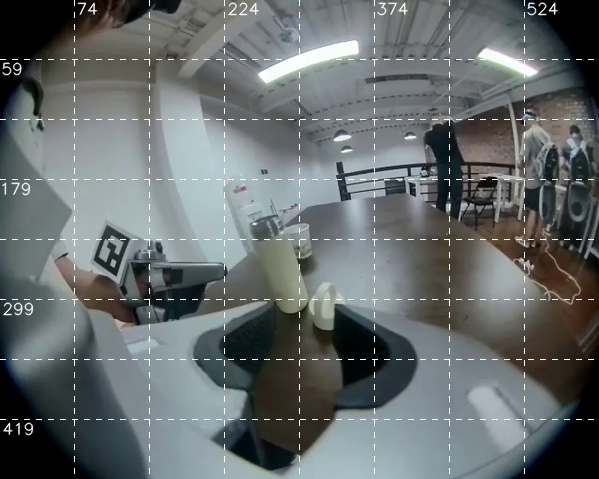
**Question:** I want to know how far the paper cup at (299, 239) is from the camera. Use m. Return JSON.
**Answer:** {"result_m": 0.37}

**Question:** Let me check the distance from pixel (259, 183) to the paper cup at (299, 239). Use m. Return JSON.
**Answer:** {"result_m": 2.26}

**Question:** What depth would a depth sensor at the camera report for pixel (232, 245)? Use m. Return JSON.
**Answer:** {"result_m": 1.50}

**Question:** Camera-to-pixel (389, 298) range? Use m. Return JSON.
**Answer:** {"result_m": 0.21}

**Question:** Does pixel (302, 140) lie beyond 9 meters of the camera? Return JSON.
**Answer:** {"result": false}

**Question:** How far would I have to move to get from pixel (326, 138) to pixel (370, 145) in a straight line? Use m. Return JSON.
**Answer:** {"result_m": 1.73}

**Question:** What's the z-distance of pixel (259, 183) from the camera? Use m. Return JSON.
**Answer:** {"result_m": 2.30}

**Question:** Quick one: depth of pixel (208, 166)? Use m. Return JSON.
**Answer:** {"result_m": 1.22}

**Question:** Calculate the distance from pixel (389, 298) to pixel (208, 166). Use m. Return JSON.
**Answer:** {"result_m": 1.74}

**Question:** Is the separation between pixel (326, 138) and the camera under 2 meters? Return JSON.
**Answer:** {"result": false}

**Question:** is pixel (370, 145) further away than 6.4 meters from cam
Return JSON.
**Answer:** {"result": false}

